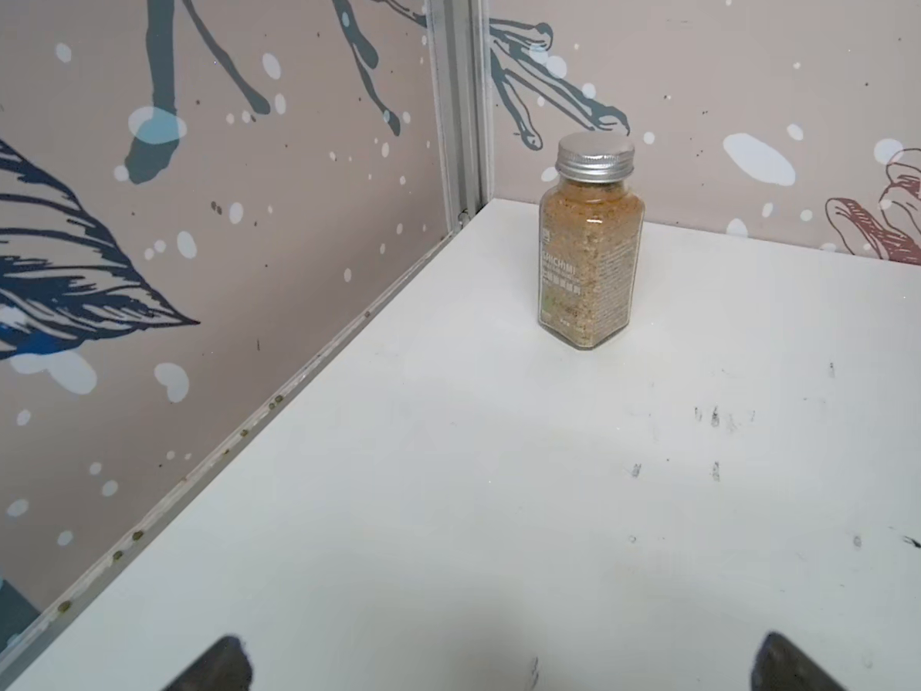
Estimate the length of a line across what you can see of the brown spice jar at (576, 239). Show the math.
Actual span ≈ 5.9 cm
Edges: (539, 234), (638, 248)
Span in pixels = √((638 − 539)² + (248 − 234)²) = 100 px
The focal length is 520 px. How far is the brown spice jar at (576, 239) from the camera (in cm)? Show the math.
Distance from the camera = focal length × actual span / span in pixels = 520 × 5.9 / 100 = 30.7 cm
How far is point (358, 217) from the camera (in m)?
0.436
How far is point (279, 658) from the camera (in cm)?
20.7
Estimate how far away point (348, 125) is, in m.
0.402
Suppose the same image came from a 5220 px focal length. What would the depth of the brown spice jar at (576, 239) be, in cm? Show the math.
Distance from the camera = focal length × actual span / span in pixels = 5220 × 5.9 / 100 = 308.0 cm
